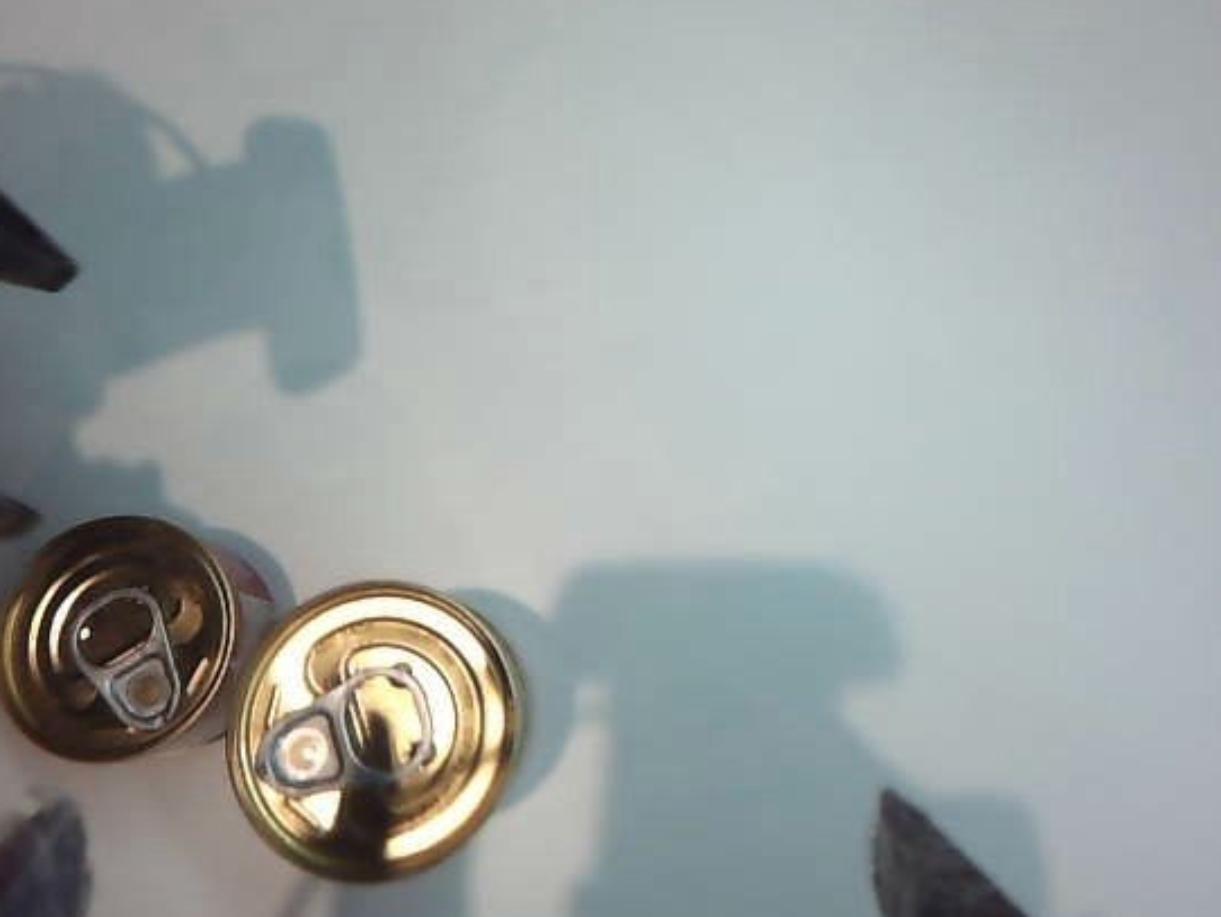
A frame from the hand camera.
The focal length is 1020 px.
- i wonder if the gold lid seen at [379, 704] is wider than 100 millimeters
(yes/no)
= no
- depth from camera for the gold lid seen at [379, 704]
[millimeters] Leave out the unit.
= 192
